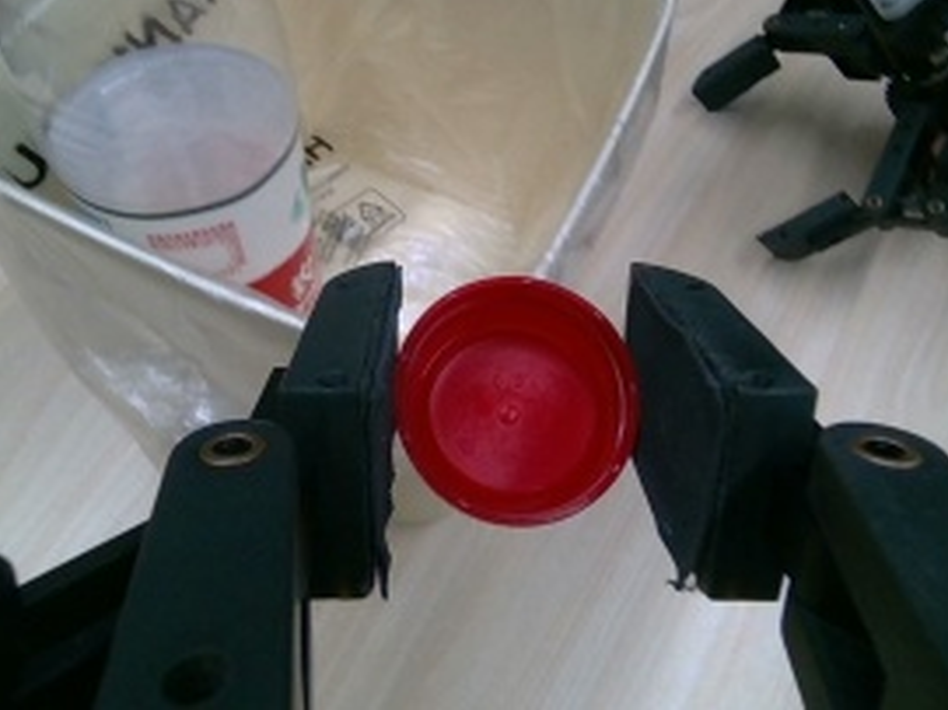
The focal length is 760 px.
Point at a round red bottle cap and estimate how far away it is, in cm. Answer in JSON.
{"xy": [515, 379], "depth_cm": 9.7}
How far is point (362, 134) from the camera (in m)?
0.339
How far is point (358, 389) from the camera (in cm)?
7.6
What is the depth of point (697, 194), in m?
0.369
